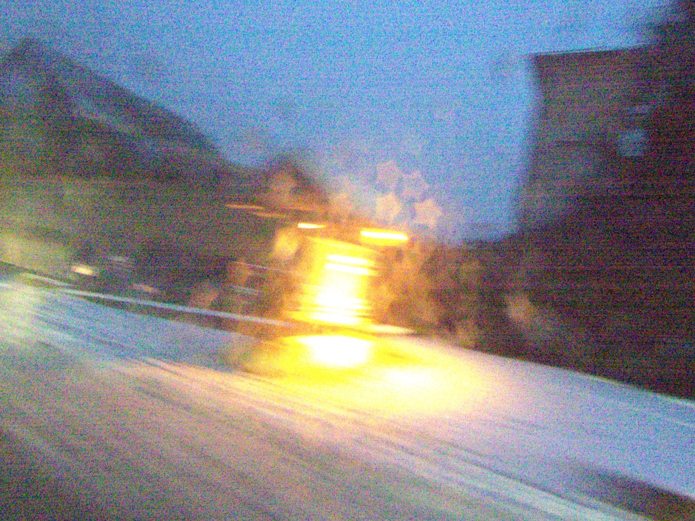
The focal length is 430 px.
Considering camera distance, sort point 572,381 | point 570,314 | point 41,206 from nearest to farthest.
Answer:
point 572,381
point 570,314
point 41,206

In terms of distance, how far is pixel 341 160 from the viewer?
5309 millimetres

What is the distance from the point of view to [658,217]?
9147 millimetres

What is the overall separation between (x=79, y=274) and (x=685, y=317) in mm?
14332

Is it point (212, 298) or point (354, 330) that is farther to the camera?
point (212, 298)

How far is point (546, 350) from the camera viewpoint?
8.74m

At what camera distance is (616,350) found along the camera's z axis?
787cm

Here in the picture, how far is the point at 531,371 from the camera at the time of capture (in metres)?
7.08

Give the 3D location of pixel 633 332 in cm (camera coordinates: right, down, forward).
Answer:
(501, 121, 724)

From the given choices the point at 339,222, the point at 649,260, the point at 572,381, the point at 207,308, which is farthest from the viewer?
the point at 207,308

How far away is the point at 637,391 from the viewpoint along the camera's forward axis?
6554 mm

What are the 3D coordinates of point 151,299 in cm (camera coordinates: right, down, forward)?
(-507, 99, 1138)

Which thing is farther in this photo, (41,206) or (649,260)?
(41,206)

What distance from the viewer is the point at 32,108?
61.4ft

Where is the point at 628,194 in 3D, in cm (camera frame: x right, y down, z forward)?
(612, -139, 907)

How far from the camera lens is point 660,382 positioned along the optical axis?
7429mm

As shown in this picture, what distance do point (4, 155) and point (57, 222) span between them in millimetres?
4155

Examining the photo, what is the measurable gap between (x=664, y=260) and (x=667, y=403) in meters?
2.79

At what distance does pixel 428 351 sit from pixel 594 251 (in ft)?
12.0

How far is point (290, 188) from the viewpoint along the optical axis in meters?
5.88

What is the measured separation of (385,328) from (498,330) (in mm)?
2624

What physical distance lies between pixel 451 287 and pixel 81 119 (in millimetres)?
15424

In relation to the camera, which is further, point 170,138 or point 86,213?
point 86,213
